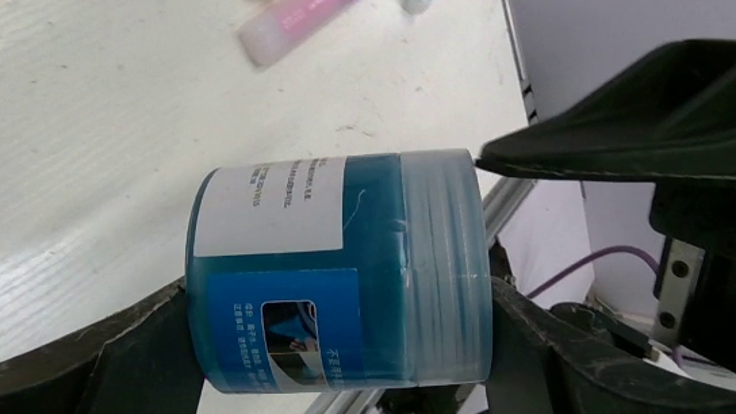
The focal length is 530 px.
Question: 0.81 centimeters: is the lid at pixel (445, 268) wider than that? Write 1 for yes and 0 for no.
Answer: 1

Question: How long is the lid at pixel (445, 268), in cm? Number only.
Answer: 5.7

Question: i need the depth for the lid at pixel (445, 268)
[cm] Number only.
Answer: 11.9

